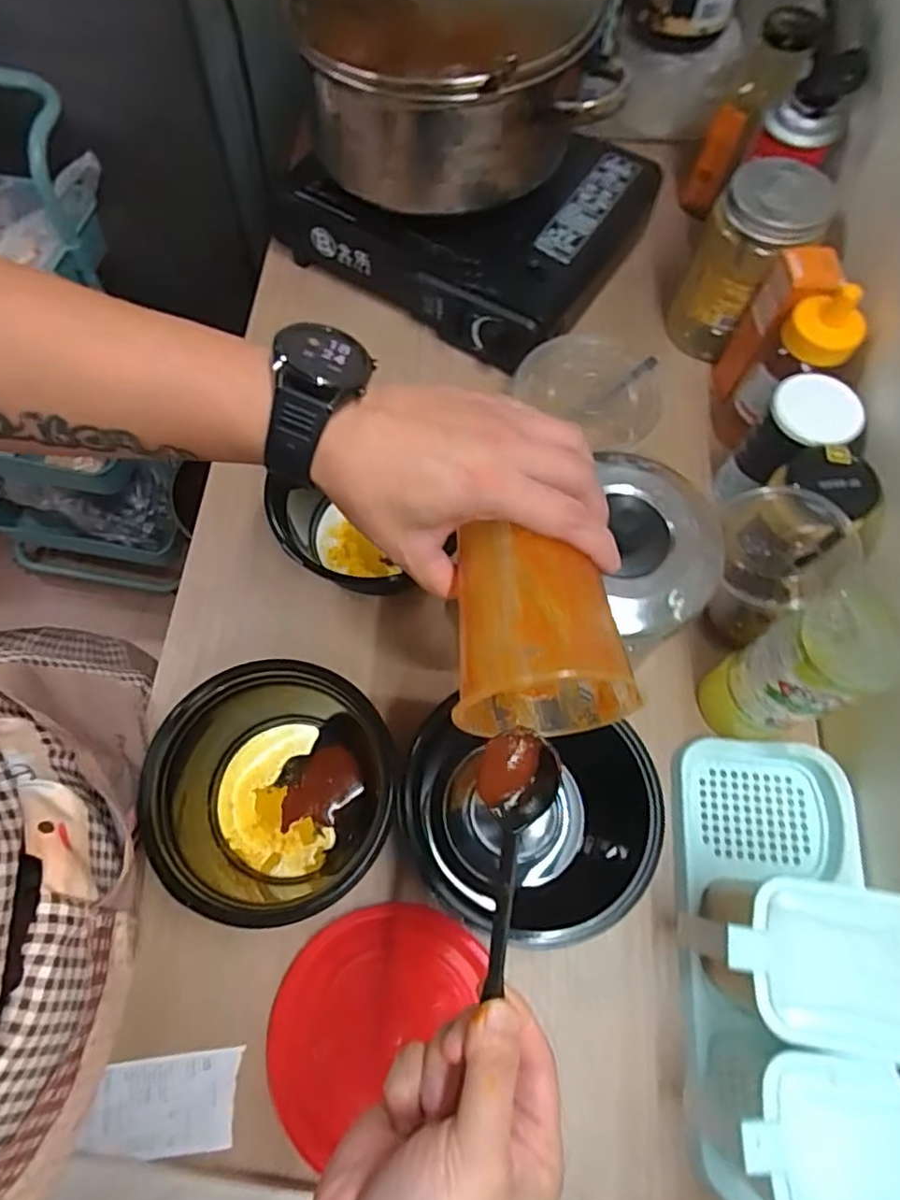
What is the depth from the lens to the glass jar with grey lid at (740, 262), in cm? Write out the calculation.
Edge pixels: (805, 165), (689, 357)
Actual size parallel to the image plane ≈ 21.5 cm
Size in the image = sqrt((805 - 689)^2 + (357 - 165)^2) = 224 px
Focal length ≈ 640 px
Distance from the camera = focal length * actual size / size in the image = 640 * 21.5 / 224 = 61.4 cm
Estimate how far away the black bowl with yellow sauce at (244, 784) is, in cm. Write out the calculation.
Edge pixels: (266, 660), (266, 928)
Actual size parallel to the image plane ≈ 19.3 cm
Size in the image = 928 - 660 = 268 px
Distance from the camera = focal length * actual size / size in the image = 640 * 19.3 / 268 = 46.1 cm
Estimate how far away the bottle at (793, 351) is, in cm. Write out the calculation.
Edge pixels: (860, 287), (727, 448)
Actual size parallel to the image plane ≈ 17.9 cm
Size in the image = sqrt((860 - 727)^2 + (448 - 287)^2) = 209 px
Distance from the camera = focal length * actual size / size in the image = 640 * 17.9 / 209 = 54.8 cm
